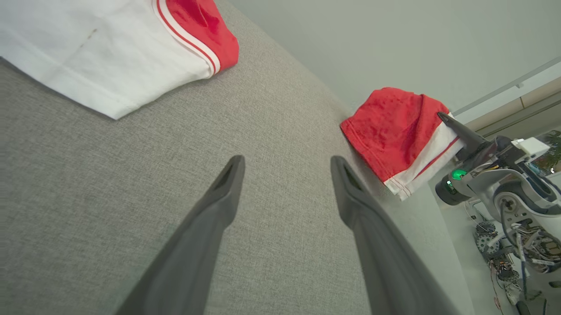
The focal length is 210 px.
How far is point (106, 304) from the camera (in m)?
0.116
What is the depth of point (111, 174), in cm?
13.4
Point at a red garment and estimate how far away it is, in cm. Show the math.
Pixel: (404, 141)
Edges: (369, 97), (438, 169)
Size in pixels = √((438 - 369)² + (169 - 97)²) = 100 px
Actual size ≈ 14.8 cm
Distance from the camera = focal length · actual size / size in pixels = 210 · 14.8 / 100 = 31.1 cm
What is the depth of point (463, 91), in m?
0.724
